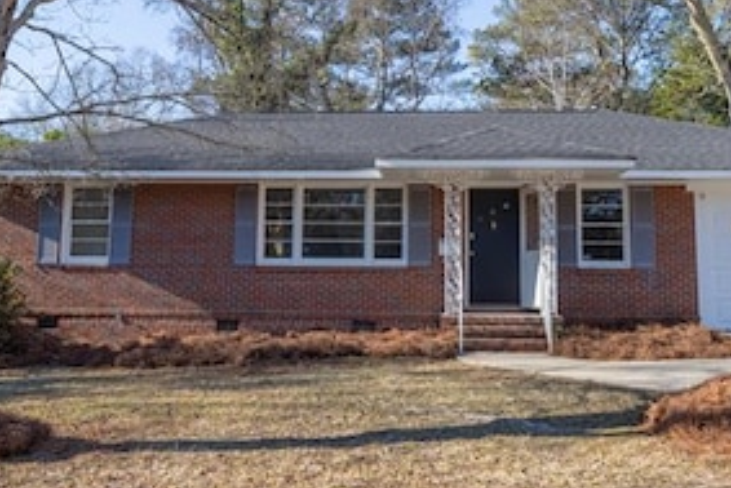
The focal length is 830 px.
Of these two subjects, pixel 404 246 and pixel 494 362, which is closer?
pixel 494 362

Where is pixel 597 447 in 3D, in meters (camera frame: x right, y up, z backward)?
(1.63, -1.41, -5.91)

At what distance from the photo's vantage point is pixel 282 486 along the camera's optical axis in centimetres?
523

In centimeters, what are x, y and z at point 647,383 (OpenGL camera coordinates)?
(280, -137, -831)

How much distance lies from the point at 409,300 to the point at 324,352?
8.41 feet

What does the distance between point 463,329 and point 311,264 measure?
9.68ft

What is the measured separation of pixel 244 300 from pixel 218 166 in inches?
84.9

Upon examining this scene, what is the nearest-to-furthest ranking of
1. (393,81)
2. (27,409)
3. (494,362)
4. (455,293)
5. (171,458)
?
(171,458) < (27,409) < (494,362) < (455,293) < (393,81)

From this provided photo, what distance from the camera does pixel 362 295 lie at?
13175 millimetres

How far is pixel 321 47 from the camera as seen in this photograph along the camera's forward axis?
26189 millimetres

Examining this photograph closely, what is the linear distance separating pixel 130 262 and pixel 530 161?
666cm

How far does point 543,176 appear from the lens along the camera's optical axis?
448 inches

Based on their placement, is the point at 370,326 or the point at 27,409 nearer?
the point at 27,409

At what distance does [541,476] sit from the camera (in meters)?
5.27

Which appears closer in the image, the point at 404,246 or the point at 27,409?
the point at 27,409

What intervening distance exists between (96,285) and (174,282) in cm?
126

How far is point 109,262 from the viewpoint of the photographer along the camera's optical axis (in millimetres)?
13660

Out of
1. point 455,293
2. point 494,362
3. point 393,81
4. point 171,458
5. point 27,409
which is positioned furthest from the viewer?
point 393,81

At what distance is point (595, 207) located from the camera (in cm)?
1289

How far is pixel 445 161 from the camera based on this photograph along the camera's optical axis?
11.4 m

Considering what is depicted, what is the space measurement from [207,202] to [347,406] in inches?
270

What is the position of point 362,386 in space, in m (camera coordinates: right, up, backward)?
(-0.01, -1.41, -8.58)

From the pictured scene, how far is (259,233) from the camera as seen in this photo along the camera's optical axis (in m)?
13.5
